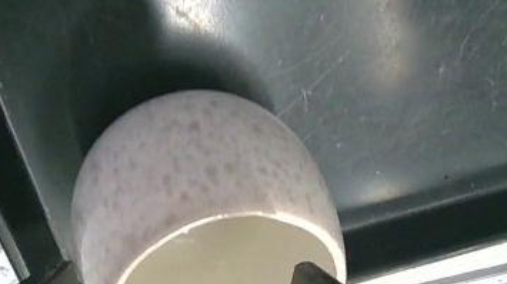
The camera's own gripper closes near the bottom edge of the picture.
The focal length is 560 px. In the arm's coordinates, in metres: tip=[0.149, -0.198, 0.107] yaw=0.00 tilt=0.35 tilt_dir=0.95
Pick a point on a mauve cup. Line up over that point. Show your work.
Mauve cup: at (202, 200)
Where the gripper would land: (172, 242)
Gap right in the picture ≈ 0.010 m
Gap up in the picture ≈ 0.010 m
Picture right, in the arm's axes = (cos(yaw), sin(yaw)) = (cos(0.00), sin(0.00)) = (1.000, 0.000)
Picture up, in the arm's axes = (-sin(yaw), cos(yaw)) = (0.000, 1.000)
Move = gap right × picture right + gap up × picture up = 0.010 × (1.000, 0.000) + 0.010 × (0.000, 1.000) = (0.010, 0.010) m
Goal = tip + move = (0.149, -0.198) + (0.010, 0.010) = (0.159, -0.188) m
Length of the move = √(0.010² + 0.010²) = 0.014 m
Lined up to begin with (within 0.02 m)? 0.014 < 0.02, so yes
